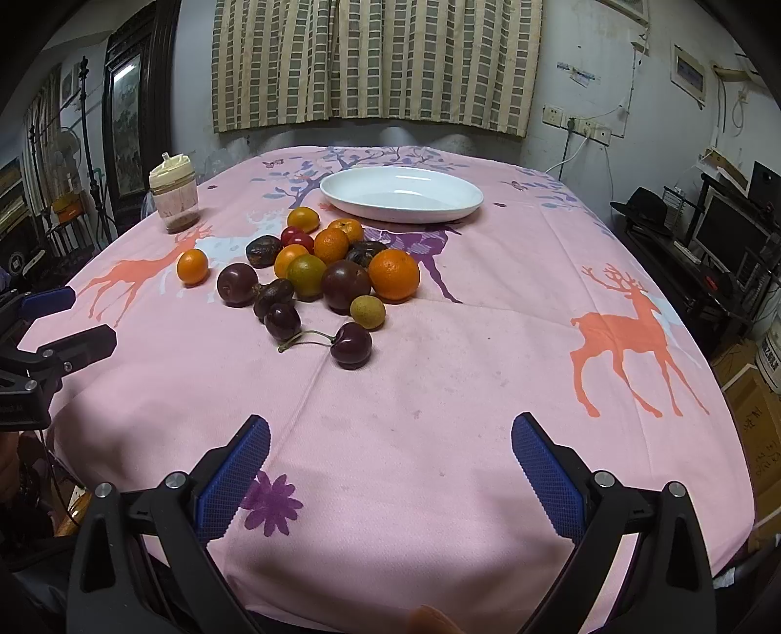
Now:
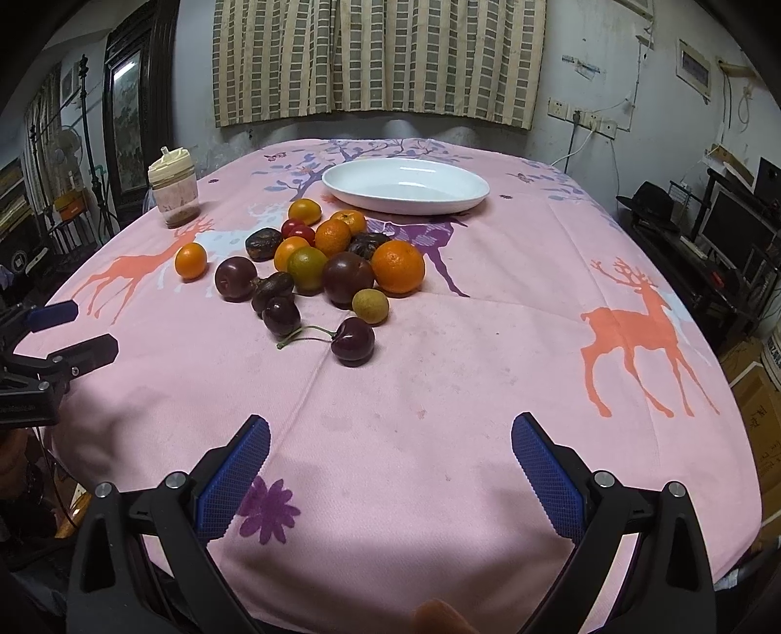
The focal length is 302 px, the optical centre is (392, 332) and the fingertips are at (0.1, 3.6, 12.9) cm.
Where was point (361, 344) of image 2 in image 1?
[359, 348]
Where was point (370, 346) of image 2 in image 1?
[368, 350]
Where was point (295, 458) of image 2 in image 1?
[296, 458]
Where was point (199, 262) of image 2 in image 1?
[201, 267]
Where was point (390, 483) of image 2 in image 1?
[388, 483]
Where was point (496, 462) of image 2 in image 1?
[494, 462]
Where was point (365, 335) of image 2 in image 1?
[363, 340]
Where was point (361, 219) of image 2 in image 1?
[359, 228]
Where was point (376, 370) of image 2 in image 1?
[374, 373]
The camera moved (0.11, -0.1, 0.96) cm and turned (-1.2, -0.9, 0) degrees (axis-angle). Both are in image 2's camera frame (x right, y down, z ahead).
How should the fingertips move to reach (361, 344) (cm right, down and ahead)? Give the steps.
In image 1: (359, 348)
Lens distortion: small
Corrected for the turn = (359, 348) rotated by (1.2, 0.9, 0) degrees = (364, 342)
Shift in x = 364 - 361 = 3 px, too small to triangulate
Estimated depth ~ 18.8 cm
Right of the camera = (x - centre x) * depth / focal length = (361 - 392) * 18.8 / 302 = -1.9 cm
Down from the camera = (y - centre y) * depth / focal length = (344 - 332) * 18.8 / 302 = 0.7 cm
From the fingertips = (right, down, depth) - fingertips = (-1.9, 0.7, 18.8) - (0.1, 3.6, 12.9) = (-2.0, -2.9, 5.9) cm
Is that point where the fingertips would close? no
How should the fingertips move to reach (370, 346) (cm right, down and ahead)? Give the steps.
In image 1: (368, 350)
Lens distortion: small
Corrected for the turn = (368, 350) rotated by (1.2, 0.9, 0) degrees = (373, 344)
Shift in x = 373 - 370 = 3 px, too small to triangulate
Estimated depth ~ 19.3 cm
Right of the camera = (x - centre x) * depth / focal length = (370 - 392) * 19.3 / 302 = -1.4 cm
Down from the camera = (y - centre y) * depth / focal length = (346 - 332) * 19.3 / 302 = 0.9 cm
From the fingertips = (right, down, depth) - fingertips = (-1.4, 0.9, 19.3) - (0.1, 3.6, 12.9) = (-1.5, -2.7, 6.4) cm
Is that point where the fingertips would close? no
